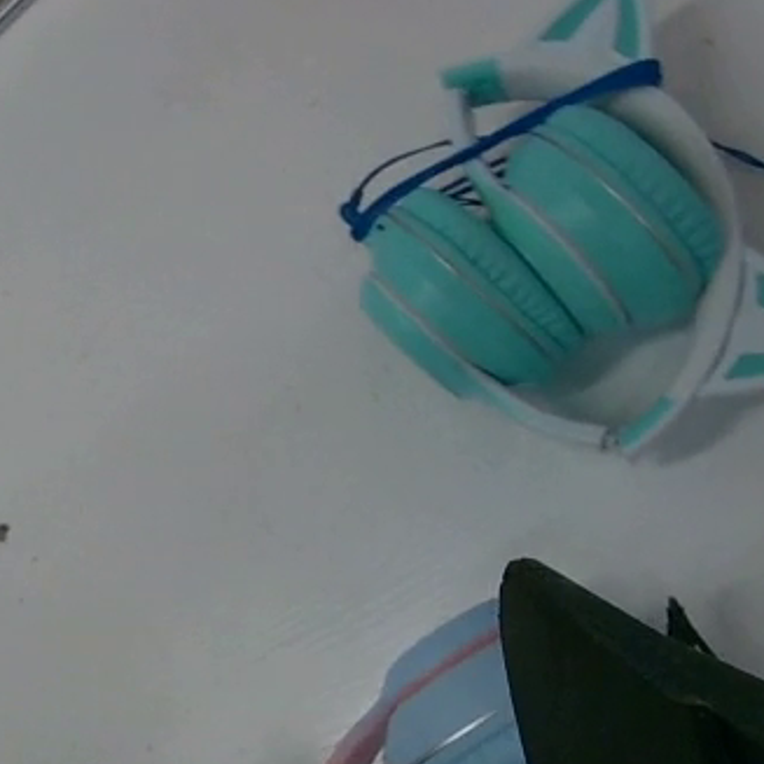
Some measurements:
If the gripper moved right, as seen from its wrist camera, would that carry it toward the headphones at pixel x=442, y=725? Format: JSON
Answer: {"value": "yes"}
Scrolling through this picture from its lower end, which of the headphones or the blue ear cup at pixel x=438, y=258 do you come across first? Format: JSON
Answer: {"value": "the headphones"}
